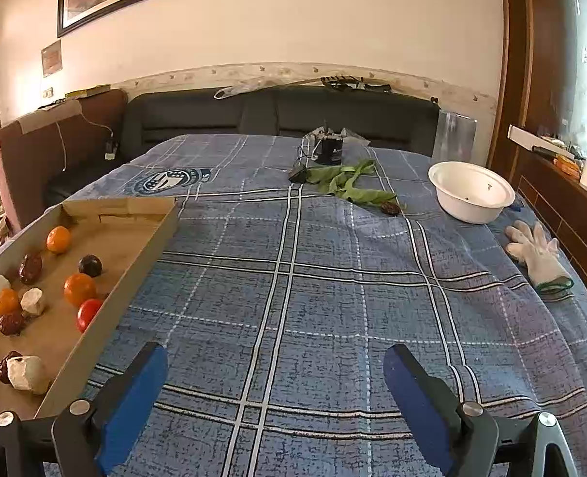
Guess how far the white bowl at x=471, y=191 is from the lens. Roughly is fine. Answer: The depth is 18 in.
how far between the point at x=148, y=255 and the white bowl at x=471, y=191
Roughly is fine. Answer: Just about 20 in.
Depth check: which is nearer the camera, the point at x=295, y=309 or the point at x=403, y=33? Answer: It looks like the point at x=295, y=309 is nearer.
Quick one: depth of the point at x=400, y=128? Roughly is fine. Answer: Approximately 51 in.
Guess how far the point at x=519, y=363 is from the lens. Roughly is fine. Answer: Roughly 8 in.
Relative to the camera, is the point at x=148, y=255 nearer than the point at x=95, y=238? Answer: yes
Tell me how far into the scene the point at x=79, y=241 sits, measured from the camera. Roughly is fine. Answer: Depth: 13 in.
